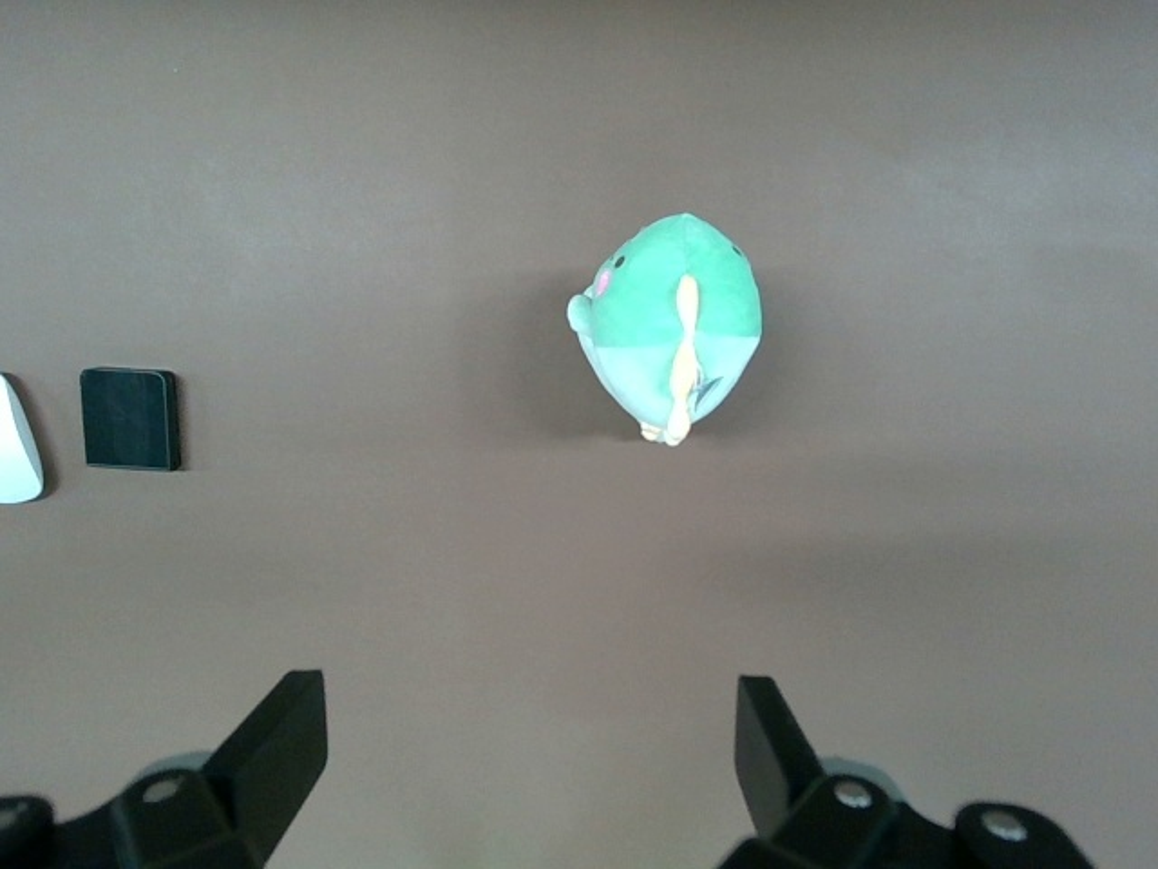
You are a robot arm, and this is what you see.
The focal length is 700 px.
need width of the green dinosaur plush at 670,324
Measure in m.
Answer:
0.117
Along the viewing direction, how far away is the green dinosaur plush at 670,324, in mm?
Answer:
398
